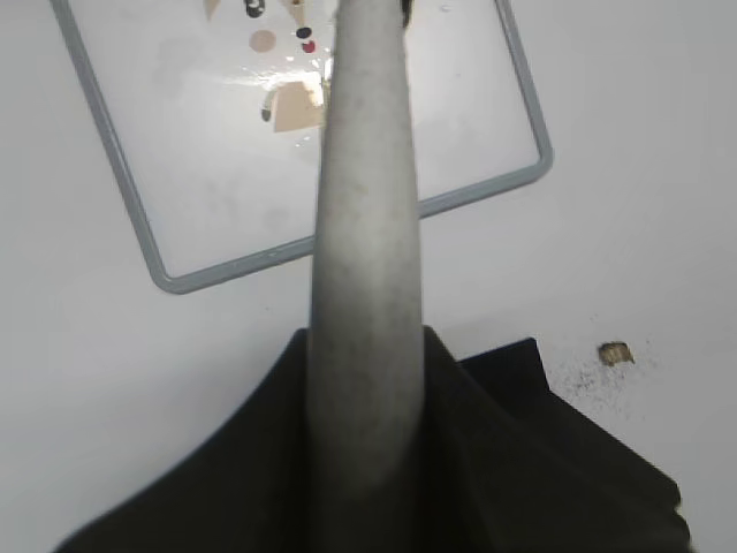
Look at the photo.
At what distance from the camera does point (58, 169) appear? 28.8 centimeters
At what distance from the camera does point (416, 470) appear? 9.1 centimeters
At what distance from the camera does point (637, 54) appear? 31.3 centimeters
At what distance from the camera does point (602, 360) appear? 32.3 centimeters
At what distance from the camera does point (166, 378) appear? 30.1 centimeters
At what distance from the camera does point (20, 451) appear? 29.6 centimeters
